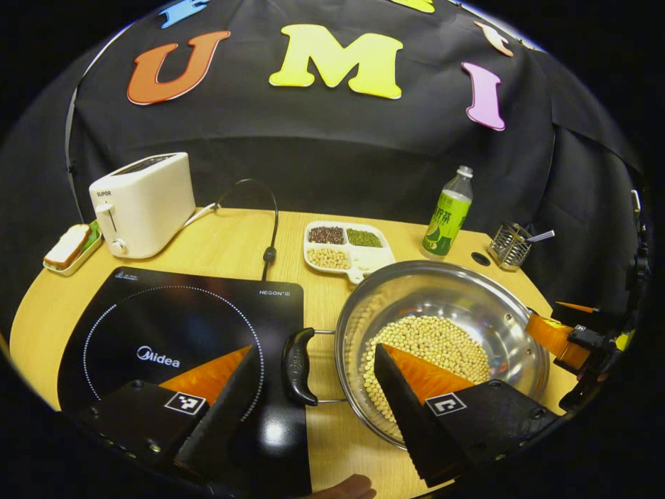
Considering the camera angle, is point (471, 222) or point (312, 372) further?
point (471, 222)

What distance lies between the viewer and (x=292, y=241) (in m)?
0.393

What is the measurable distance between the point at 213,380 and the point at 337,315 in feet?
0.594

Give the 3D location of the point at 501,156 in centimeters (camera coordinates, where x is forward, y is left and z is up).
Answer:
(50.2, -53.0, 33.1)

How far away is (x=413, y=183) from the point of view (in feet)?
1.918

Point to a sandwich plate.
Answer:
[70,246]

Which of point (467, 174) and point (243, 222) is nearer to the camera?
point (467, 174)

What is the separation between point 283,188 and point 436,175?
430 mm

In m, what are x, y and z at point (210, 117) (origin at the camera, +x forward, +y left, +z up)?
(0.415, 0.299, 0.378)

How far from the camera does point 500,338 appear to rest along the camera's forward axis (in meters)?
0.204

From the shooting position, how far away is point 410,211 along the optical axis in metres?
0.635

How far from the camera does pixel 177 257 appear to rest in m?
0.306

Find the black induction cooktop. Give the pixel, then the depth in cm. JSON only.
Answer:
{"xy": [185, 335], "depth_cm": 15.7}

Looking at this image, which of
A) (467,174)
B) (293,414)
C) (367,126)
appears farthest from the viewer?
(367,126)

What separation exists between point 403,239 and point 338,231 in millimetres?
134

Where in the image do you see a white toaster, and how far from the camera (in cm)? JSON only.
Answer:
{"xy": [146, 202], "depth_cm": 24.7}

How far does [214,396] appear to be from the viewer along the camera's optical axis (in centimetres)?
7.3

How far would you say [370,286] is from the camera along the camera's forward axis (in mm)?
215

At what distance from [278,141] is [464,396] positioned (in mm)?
592

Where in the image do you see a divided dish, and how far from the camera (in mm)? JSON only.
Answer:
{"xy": [343, 246], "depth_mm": 369}

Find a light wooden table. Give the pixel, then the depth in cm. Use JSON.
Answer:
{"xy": [226, 244], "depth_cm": 36.0}

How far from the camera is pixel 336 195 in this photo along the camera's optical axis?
1.911 ft
